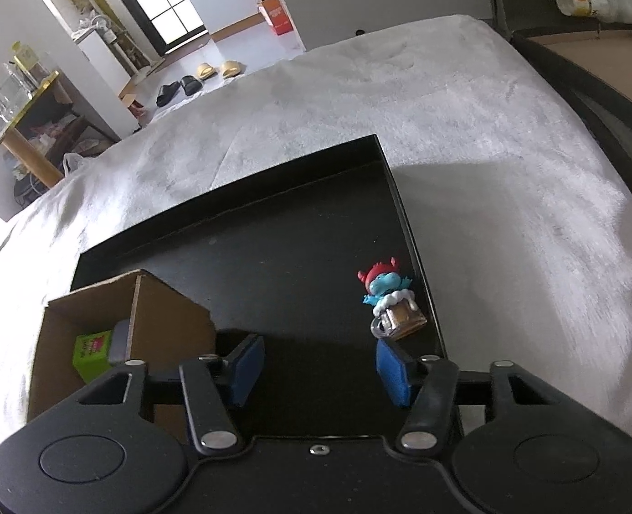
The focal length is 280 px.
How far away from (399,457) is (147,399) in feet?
0.248

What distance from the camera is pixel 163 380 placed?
8.0cm

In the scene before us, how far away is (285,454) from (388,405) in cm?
12.9

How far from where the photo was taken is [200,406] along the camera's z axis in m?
0.067

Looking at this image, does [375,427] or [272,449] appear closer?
[272,449]

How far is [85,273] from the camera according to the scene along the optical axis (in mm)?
278

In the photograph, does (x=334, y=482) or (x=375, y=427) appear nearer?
(x=334, y=482)

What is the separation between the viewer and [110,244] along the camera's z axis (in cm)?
28.2

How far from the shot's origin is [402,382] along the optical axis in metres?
0.089

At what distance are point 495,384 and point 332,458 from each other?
0.058m

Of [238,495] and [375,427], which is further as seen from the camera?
[375,427]

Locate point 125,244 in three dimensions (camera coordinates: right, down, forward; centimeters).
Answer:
(-22.8, -1.6, 28.3)

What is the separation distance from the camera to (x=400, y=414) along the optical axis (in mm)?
154

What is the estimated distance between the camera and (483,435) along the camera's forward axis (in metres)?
0.050

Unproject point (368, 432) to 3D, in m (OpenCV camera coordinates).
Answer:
(0.034, 0.111, 0.153)

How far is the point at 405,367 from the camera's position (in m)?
0.092
